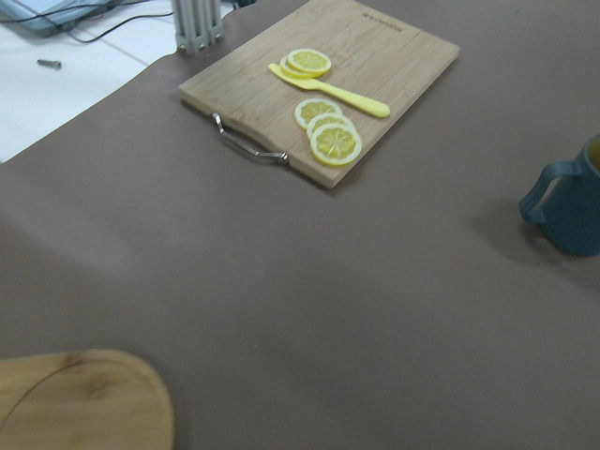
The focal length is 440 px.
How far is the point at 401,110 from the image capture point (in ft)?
1.788

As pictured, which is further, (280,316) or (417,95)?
(417,95)

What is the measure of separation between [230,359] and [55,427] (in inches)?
5.32

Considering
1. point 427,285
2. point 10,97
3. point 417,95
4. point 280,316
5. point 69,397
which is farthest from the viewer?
point 10,97

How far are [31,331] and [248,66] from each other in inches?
15.67

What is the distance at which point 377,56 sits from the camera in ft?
1.982

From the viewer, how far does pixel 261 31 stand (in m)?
0.642

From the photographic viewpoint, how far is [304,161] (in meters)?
0.480

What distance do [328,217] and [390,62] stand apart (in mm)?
275

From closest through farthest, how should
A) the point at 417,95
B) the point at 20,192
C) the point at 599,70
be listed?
the point at 20,192 → the point at 417,95 → the point at 599,70

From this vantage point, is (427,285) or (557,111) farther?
(557,111)

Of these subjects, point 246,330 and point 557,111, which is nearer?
point 246,330

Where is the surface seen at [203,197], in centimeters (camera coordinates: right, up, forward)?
(-10.3, 3.2, 46.5)

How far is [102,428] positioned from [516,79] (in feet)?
2.141

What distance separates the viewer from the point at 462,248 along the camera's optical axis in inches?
17.51

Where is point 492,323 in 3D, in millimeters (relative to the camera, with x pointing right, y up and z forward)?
(176, -88, 398)

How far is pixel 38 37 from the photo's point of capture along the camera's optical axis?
0.788 m

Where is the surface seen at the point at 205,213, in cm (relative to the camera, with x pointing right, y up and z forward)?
(-9.8, 1.5, 45.3)

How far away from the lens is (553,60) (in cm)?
65.5

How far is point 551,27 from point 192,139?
61.5 cm

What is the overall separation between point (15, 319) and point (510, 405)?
424mm

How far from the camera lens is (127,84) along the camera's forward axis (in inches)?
22.10

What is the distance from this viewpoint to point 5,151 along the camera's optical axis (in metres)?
0.628
